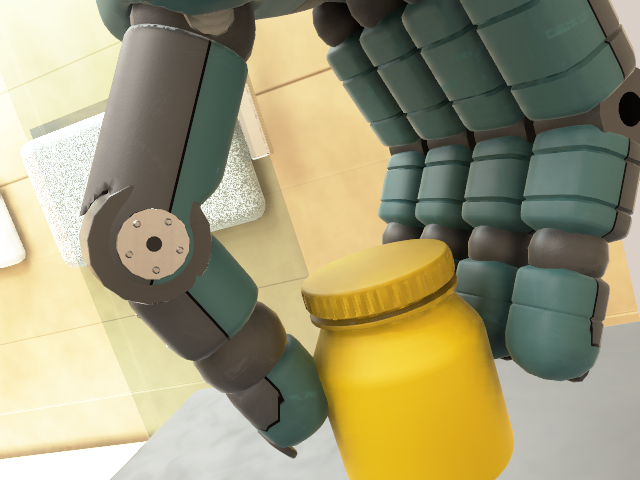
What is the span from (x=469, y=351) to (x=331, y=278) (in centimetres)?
4.6

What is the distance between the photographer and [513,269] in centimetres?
19.5

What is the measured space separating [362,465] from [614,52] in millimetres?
137

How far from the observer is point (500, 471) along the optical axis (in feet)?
0.587

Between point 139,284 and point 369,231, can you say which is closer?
point 139,284

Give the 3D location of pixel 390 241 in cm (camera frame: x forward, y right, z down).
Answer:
(25.1, 2.9, 0.1)

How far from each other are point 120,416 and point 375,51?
2293mm

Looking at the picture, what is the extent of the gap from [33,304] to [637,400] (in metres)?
2.265

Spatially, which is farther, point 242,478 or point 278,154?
point 278,154

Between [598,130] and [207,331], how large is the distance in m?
0.121

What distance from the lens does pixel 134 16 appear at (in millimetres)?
163

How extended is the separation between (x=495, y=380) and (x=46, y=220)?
216.7 centimetres

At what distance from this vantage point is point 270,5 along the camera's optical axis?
0.594ft

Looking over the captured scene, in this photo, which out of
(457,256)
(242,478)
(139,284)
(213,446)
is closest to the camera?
(139,284)

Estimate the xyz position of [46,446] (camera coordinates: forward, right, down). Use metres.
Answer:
(2.426, -1.095, 0.827)

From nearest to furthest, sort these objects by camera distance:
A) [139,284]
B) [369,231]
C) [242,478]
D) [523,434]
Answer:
[139,284], [523,434], [242,478], [369,231]

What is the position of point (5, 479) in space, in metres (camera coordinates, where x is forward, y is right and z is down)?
(2.239, -1.162, 0.885)

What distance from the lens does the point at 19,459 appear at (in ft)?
7.814

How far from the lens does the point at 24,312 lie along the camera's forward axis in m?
2.256

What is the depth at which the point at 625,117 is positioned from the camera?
187 mm

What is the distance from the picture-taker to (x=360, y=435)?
0.579 feet

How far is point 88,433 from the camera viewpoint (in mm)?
2333
